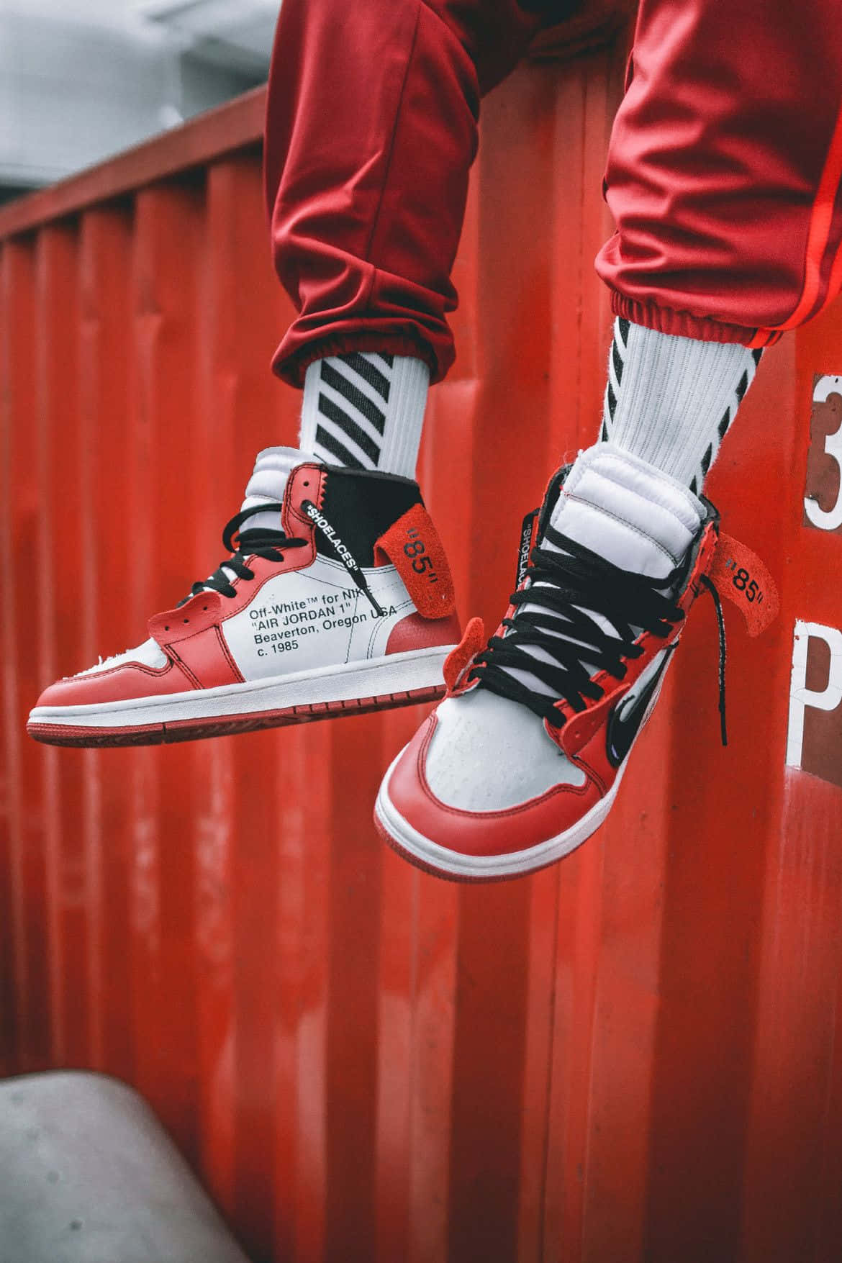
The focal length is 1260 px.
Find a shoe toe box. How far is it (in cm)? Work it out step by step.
Position in the image: (477, 797)
Opposite edges: (381, 789), (594, 804)
Apparent span = sqrt((594 - 381)^2 + (804 - 789)^2) = 214 px
True span ≈ 12.6 cm
Distance from the camera = focal length * true span / apparent span = 1260 * 12.6 / 214 = 74.2 cm
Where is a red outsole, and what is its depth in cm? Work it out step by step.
Position in the image: (231, 722)
Opposite edges: (34, 738), (443, 692)
Apparent span = sqrt((443 - 34)^2 + (738 - 692)^2) = 412 px
True span ≈ 28.4 cm
Distance from the camera = focal length * true span / apparent span = 1260 * 28.4 / 412 = 86.9 cm
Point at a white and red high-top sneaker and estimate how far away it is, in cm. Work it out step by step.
Position in the image: (281, 619)
Opposite edges: (42, 740), (436, 535)
Apparent span = sqrt((436 - 42)^2 + (740 - 535)^2) = 444 px
True span ≈ 30.7 cm
Distance from the camera = focal length * true span / apparent span = 1260 * 30.7 / 444 = 87.1 cm
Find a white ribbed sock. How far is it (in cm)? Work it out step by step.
Position in the image: (673, 398)
Opposite edges: (653, 329), (697, 493)
Apparent span = sqrt((697 - 653)^2 + (493 - 329)^2) = 170 px
True span ≈ 9.6 cm
Distance from the camera = focal length * true span / apparent span = 1260 * 9.6 / 170 = 71.2 cm
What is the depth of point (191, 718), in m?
0.867
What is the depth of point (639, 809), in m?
1.016
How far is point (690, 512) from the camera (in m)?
0.735
